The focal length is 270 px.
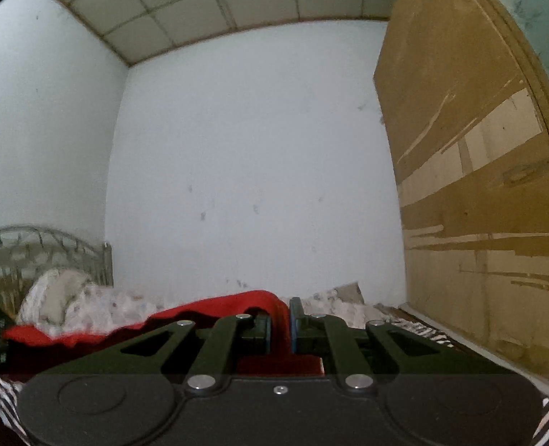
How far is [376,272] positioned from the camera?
66.36 inches

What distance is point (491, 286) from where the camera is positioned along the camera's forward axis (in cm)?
66.7

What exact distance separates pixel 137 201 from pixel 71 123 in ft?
3.03

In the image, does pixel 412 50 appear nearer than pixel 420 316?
Yes

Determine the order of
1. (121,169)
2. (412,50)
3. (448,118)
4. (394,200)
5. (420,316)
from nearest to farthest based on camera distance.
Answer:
(448,118)
(412,50)
(420,316)
(394,200)
(121,169)

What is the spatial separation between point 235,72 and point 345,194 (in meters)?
1.42

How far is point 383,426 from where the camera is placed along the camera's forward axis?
36 millimetres

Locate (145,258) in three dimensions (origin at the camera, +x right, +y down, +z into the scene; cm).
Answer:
(-103.1, 27.1, 197.2)

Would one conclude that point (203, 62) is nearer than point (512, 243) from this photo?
No

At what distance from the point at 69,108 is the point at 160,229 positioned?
133.4 cm

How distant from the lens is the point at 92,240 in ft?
6.18

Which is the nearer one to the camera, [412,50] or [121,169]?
[412,50]

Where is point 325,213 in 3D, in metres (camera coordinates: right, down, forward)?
(0.345, -0.068, 1.798)

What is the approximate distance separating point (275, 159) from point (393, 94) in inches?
37.26

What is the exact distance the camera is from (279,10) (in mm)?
1923

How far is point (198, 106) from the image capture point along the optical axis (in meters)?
2.09

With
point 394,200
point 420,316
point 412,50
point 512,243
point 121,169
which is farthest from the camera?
point 121,169

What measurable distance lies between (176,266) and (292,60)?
1.94 meters

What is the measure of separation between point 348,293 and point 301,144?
42.80 inches

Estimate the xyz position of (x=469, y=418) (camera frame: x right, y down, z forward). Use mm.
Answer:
(38, 37, 31)

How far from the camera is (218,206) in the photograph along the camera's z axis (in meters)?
1.93

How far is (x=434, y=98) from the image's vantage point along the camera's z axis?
946 millimetres

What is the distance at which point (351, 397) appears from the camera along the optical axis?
0.05 meters
